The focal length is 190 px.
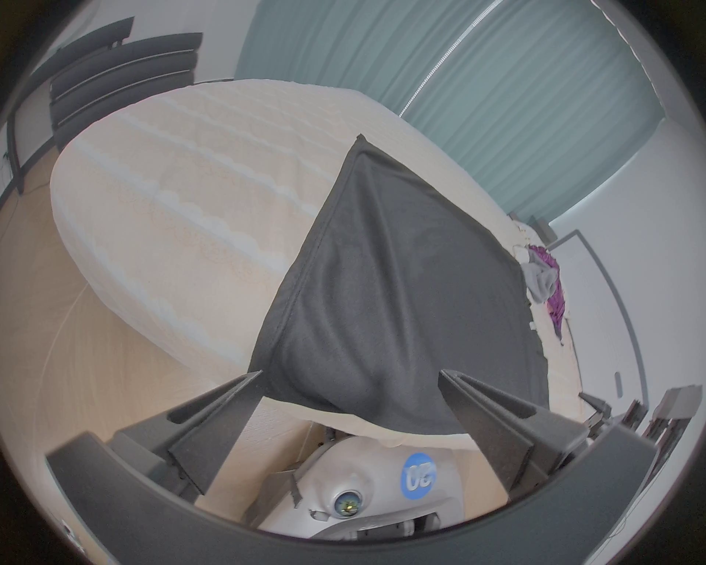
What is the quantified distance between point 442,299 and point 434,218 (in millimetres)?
168

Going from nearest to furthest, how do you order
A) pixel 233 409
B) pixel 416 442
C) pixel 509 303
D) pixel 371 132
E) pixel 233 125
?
pixel 233 409, pixel 416 442, pixel 233 125, pixel 509 303, pixel 371 132

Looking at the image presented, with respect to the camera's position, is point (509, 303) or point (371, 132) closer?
point (509, 303)

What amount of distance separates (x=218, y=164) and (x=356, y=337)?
0.216 metres

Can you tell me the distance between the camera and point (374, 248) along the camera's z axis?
0.195 meters

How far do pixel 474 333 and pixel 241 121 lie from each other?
45.2 cm

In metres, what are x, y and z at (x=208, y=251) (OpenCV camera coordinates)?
(-0.106, -0.022, 0.118)

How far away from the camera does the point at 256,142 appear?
0.198 m

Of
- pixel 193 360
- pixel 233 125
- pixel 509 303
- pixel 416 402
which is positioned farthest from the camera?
pixel 509 303

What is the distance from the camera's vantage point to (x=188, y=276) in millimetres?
107

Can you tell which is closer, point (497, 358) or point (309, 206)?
point (309, 206)

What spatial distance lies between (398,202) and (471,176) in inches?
62.76

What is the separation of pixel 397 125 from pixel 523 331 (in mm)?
944

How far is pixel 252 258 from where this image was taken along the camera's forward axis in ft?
0.441

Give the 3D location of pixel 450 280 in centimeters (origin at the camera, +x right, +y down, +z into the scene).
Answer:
(13.3, -0.3, 24.2)

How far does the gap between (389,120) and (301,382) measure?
1035 millimetres

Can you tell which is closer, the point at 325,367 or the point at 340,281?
the point at 325,367

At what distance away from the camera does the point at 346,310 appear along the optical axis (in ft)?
0.488

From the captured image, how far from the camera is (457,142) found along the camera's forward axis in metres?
1.157

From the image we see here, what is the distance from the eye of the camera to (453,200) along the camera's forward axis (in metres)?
0.466

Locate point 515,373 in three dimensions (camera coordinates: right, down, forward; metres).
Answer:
(0.270, 0.151, 0.237)

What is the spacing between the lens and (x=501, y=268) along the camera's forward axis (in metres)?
0.400

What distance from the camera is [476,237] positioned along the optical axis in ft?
1.285
